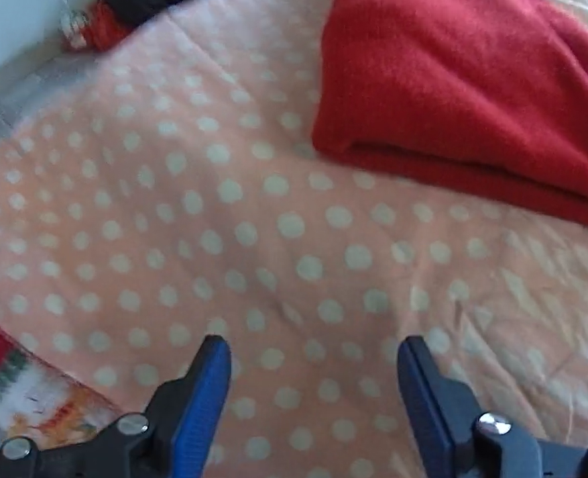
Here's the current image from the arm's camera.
Check whether the distance from the camera to point (405,345) exceeds 2 in.
Yes.

Please report the distance between the lens and the red sweater @ (471,79). Use inches. No need to be exact. Not visible? Then just say "None".
7 in.

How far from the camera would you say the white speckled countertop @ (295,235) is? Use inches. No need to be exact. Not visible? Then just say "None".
None

I'd like the distance from the camera to the pink dotted bedspread @ (202,240). Use inches. No need to be exact. Not visible? Then just say "None".
7 in.

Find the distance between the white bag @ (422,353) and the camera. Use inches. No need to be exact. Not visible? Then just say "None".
None

